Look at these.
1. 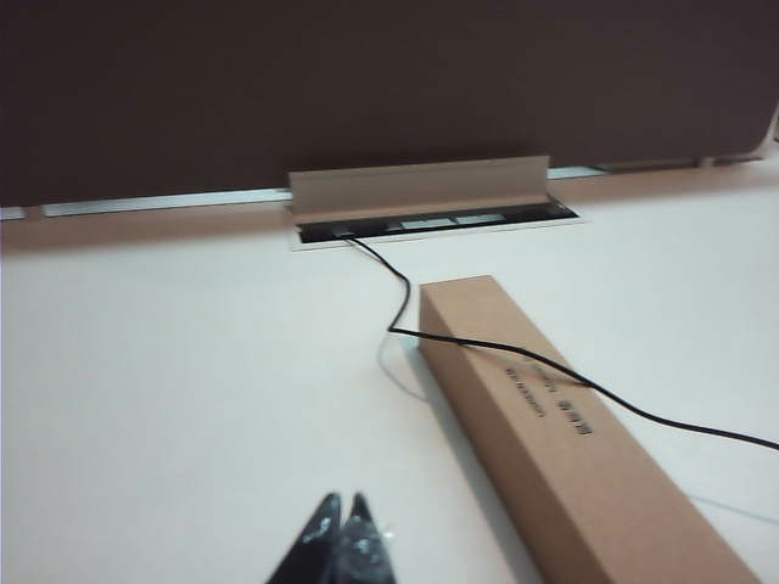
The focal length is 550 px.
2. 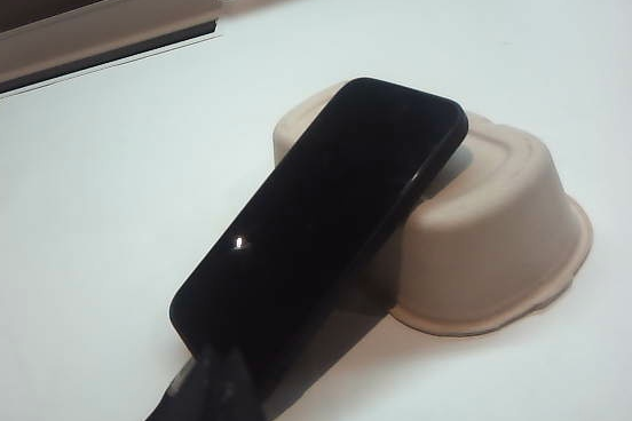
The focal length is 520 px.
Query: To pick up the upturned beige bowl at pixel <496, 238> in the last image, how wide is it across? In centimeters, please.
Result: 7.4 cm, roughly.
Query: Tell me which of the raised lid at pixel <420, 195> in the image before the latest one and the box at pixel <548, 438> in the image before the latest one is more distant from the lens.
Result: It's the raised lid.
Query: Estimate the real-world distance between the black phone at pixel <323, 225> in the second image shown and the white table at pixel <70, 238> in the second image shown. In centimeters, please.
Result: They're about 22.4 cm apart.
